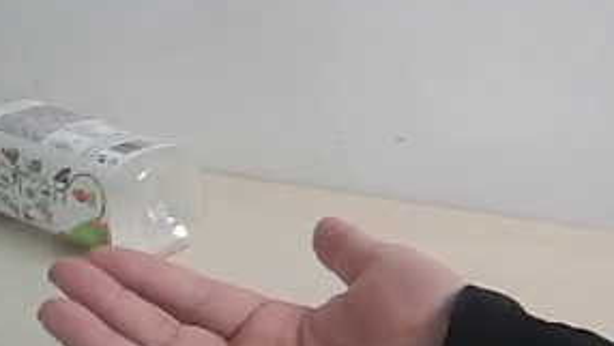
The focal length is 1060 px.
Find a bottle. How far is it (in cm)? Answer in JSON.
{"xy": [93, 181], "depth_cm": 56.9}
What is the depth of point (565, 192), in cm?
70.4
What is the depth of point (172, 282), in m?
0.35
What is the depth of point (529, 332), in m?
0.30
